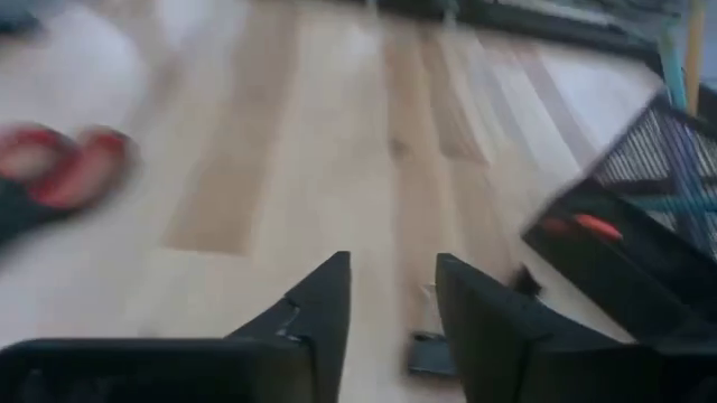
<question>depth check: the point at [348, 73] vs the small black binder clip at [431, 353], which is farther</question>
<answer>point at [348, 73]</answer>
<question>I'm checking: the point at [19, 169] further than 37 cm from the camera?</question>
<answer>No</answer>
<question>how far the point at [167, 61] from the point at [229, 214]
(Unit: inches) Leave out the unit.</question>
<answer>7.4</answer>
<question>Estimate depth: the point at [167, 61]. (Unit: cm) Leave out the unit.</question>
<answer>31.8</answer>
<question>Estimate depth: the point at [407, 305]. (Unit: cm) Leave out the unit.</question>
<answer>20.2</answer>
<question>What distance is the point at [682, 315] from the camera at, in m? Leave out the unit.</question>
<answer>0.190</answer>
